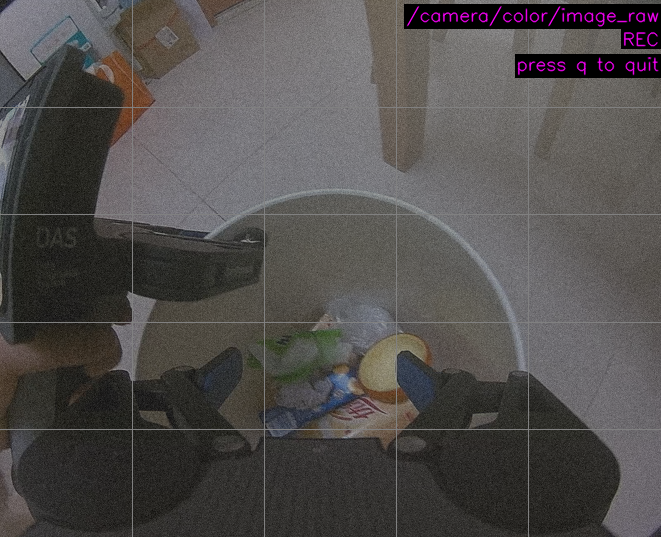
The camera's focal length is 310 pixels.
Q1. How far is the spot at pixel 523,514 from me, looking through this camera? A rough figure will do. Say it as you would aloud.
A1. three centimetres

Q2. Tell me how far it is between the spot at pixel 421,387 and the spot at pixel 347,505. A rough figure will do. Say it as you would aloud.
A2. seven centimetres

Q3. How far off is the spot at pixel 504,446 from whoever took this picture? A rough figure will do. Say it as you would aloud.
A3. five centimetres

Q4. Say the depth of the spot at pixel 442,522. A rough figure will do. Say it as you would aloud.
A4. three centimetres

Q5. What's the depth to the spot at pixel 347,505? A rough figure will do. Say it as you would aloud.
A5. four centimetres

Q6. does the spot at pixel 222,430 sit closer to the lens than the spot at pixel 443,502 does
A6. no

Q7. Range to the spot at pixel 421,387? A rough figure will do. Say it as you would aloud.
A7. eleven centimetres

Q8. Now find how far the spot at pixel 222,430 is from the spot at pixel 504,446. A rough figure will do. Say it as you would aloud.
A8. six centimetres

